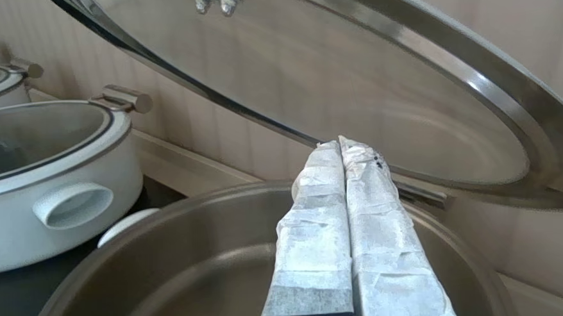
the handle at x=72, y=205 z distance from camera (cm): 48
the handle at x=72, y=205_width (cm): 5
